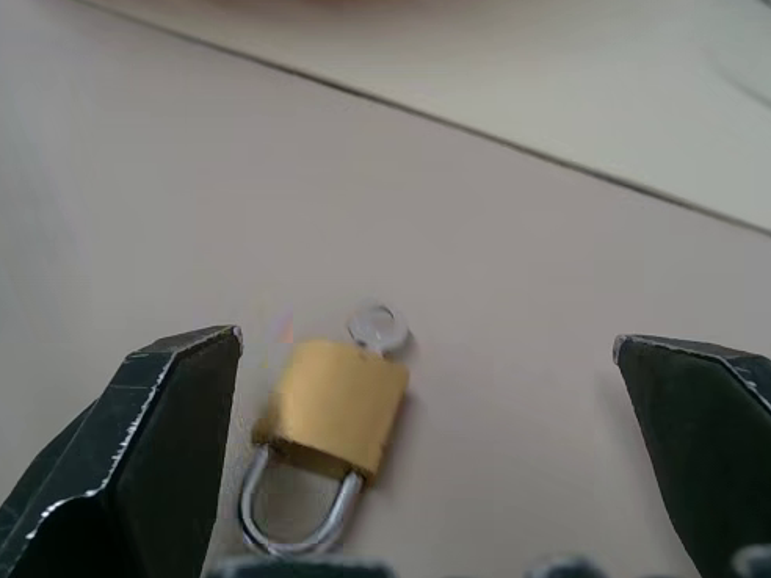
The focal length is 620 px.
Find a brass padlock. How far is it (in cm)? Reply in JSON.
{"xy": [328, 419], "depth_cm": 11.0}
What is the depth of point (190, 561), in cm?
7.3
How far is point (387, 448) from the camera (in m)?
0.113
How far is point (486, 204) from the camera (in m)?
0.158
